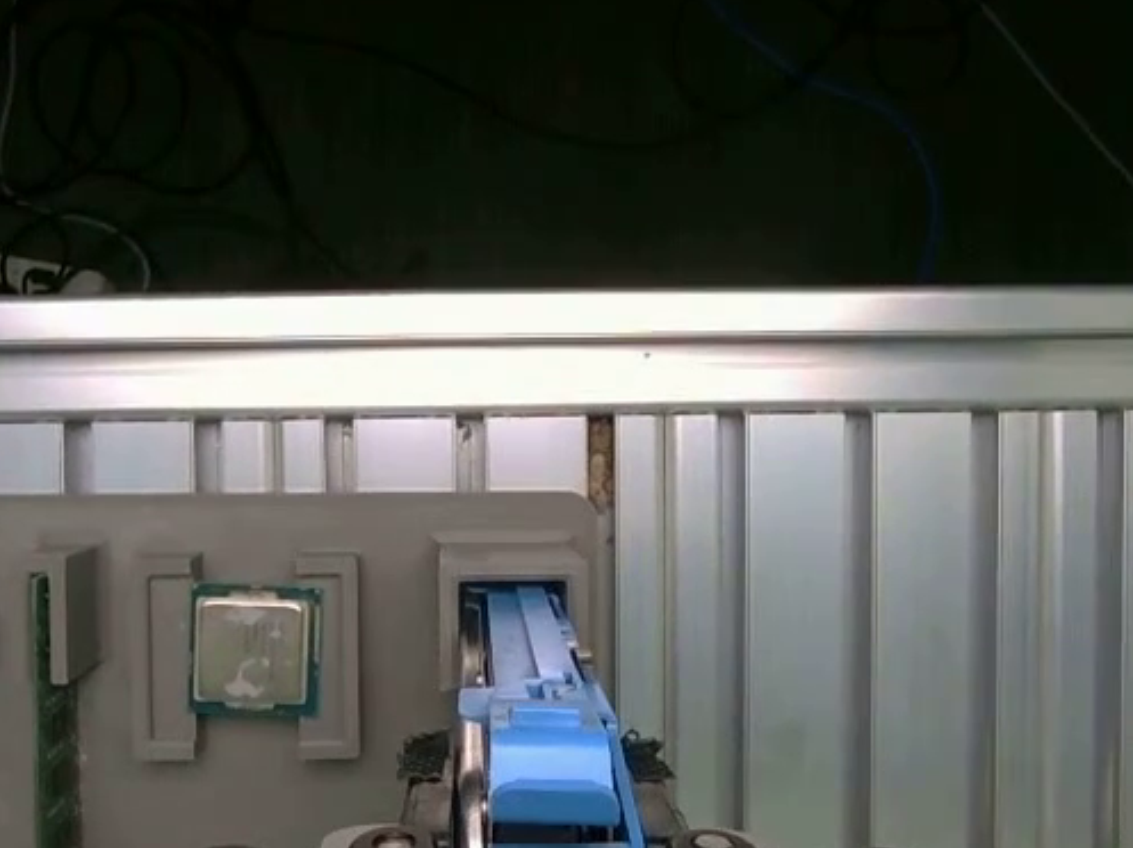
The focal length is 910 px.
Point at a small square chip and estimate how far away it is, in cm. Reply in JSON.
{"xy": [254, 634], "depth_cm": 25.4}
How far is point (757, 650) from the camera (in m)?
0.278
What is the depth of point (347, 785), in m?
0.266
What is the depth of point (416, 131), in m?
1.084
